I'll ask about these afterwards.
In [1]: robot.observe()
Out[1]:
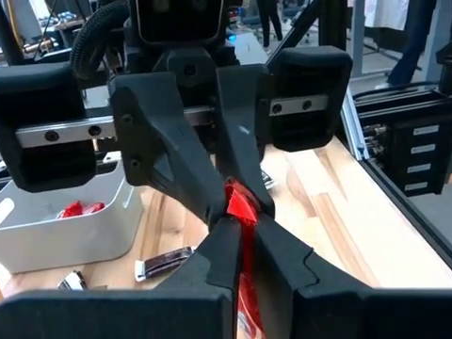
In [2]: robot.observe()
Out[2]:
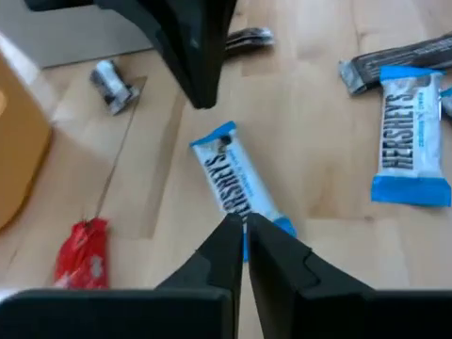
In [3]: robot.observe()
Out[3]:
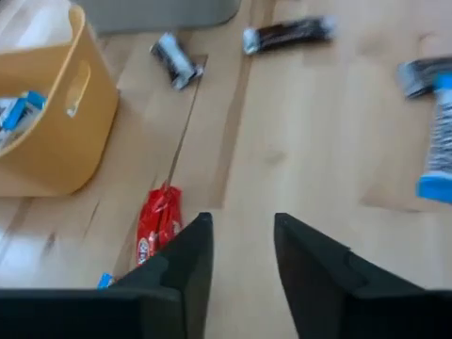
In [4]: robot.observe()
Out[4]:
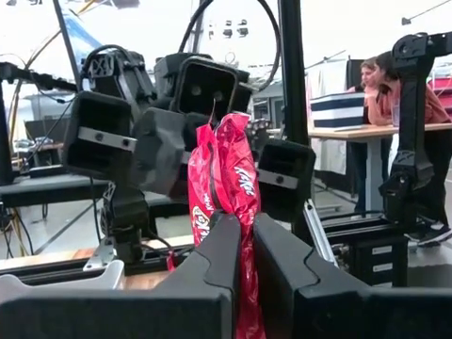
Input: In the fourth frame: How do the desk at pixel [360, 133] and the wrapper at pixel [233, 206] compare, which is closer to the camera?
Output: Measured from the camera, the closer of the desk at pixel [360, 133] and the wrapper at pixel [233, 206] is the wrapper.
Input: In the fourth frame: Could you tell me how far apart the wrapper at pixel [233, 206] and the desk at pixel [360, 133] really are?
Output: From the wrapper at pixel [233, 206] to the desk at pixel [360, 133] it is 199.6 centimetres.
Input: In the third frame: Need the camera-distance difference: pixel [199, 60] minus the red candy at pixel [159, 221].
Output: From the camera, pixel [199, 60] is more distant than the red candy at pixel [159, 221] by 8.9 centimetres.
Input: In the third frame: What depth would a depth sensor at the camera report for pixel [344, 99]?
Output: Relative to the camera, pixel [344, 99] sits at a depth of 23.5 centimetres.
